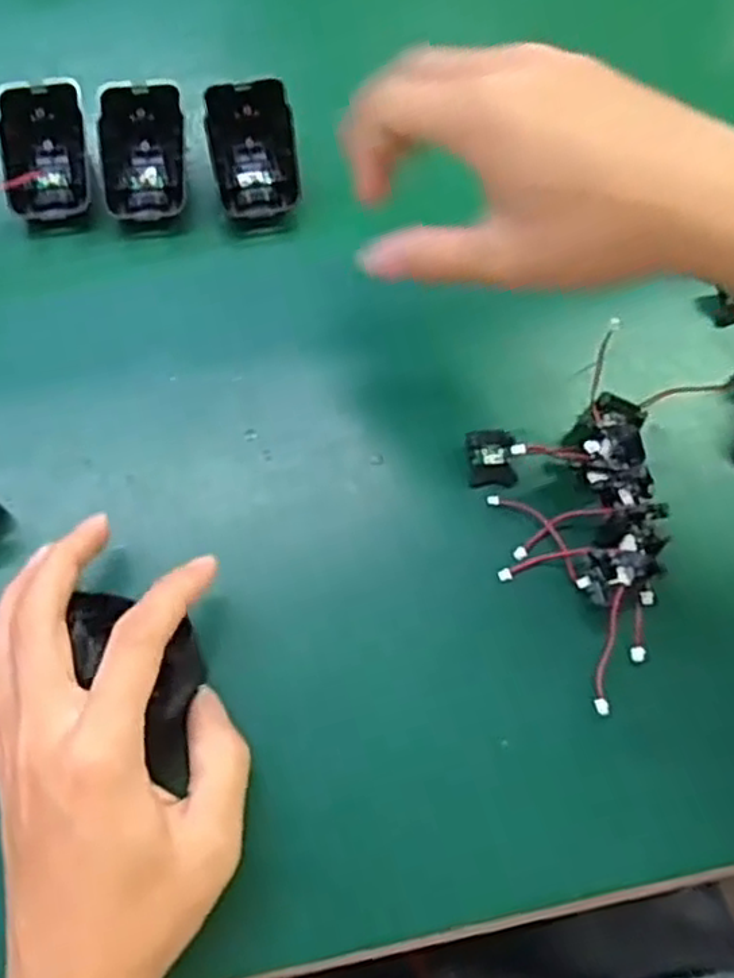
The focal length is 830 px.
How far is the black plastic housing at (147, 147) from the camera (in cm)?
42.7
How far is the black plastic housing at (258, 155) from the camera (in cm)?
42.8
